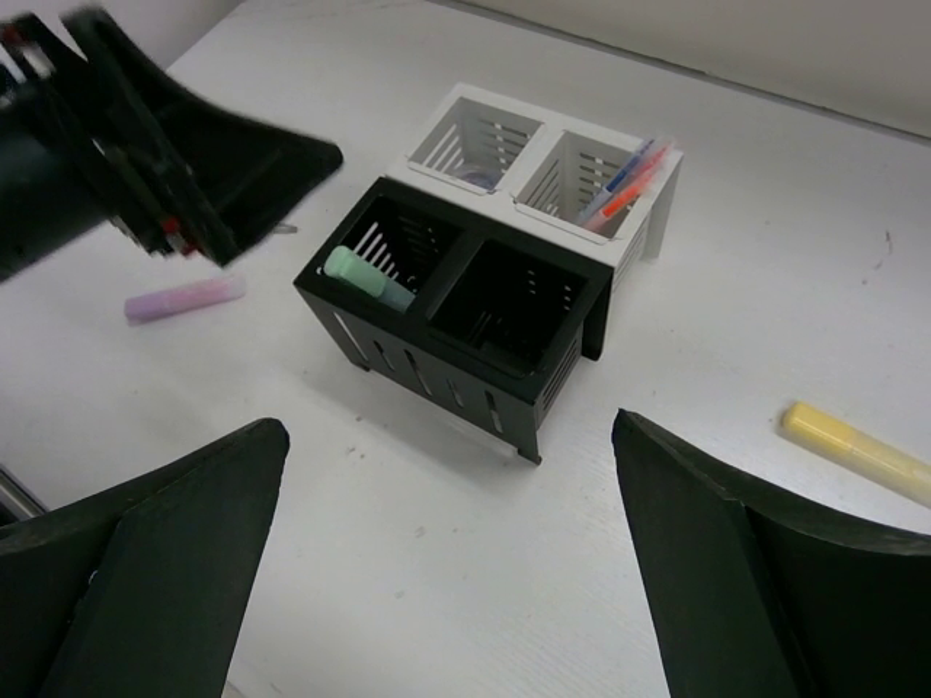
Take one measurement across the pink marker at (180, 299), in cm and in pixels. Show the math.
Physical size ≈ 11.6 cm
Edge pixels: (126, 313), (244, 283)
Apparent size = √((244 − 126)² + (313 − 283)²) = 122 px
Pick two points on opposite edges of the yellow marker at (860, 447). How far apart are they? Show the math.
Physical size ≈ 2.8 cm
Edge pixels: (849, 470), (867, 435)
Apparent size = √((867 − 849)² + (470 − 435)²) = 39 px
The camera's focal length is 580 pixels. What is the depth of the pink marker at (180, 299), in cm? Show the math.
Distance = focal length × physical size / apparent size = 580 × 11.6 / 122 = 55.1 cm
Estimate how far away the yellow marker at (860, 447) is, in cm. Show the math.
Distance = focal length × physical size / apparent size = 580 × 2.8 / 39 = 41.6 cm
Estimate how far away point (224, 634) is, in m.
0.112
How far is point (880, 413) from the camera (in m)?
0.424
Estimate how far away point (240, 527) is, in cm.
12.0
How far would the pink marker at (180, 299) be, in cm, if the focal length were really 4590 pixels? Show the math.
Distance = focal length × physical size / apparent size = 4590 × 11.6 / 122 = 436.4 cm
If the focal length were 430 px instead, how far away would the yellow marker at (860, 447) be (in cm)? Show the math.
Distance = focal length × physical size / apparent size = 430 × 2.8 / 39 = 30.9 cm
